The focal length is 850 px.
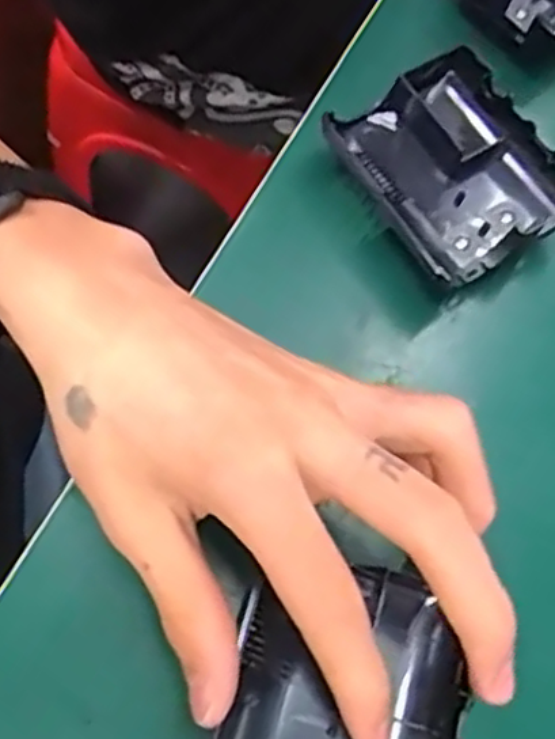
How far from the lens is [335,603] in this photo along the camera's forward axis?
0.750 feet

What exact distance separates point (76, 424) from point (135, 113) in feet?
1.74

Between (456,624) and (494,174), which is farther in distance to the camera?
(494,174)

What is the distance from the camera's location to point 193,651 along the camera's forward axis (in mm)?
236

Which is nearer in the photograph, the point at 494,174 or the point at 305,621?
the point at 305,621

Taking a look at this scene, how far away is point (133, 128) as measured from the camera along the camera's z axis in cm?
72.4

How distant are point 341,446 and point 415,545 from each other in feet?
0.11

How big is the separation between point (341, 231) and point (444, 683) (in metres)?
0.16

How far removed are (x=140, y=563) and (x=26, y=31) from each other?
70.2 cm

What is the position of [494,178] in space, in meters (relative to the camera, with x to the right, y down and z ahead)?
(0.081, -0.071, 0.319)

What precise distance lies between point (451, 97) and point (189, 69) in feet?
0.97

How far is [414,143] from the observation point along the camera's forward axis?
0.33 metres

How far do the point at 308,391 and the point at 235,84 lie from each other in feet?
1.29

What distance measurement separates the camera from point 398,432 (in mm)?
249

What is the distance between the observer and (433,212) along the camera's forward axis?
318 mm

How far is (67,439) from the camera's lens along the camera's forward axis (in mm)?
251

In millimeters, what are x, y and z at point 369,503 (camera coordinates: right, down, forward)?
(25, 36, 231)

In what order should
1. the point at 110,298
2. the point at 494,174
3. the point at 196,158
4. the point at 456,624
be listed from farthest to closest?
the point at 196,158, the point at 494,174, the point at 110,298, the point at 456,624

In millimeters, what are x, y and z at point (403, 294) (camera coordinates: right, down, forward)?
(47, -29, 321)

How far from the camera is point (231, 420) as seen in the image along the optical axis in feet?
0.76

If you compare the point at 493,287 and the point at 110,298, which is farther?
the point at 493,287

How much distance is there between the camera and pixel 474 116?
0.32 meters

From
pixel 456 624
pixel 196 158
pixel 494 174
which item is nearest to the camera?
pixel 456 624
